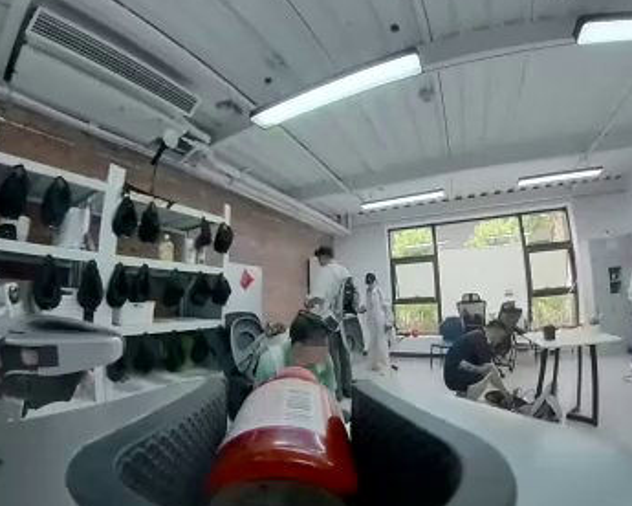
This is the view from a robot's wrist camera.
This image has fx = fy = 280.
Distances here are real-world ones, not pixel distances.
* **the point at column 312, row 180 → the point at column 418, row 378 length:** 3.2 metres
* **distance the point at column 189, row 178 to the point at column 420, row 374:** 4.0 metres
* **the point at column 176, row 13 distance from the point at column 369, row 264:** 4.7 metres
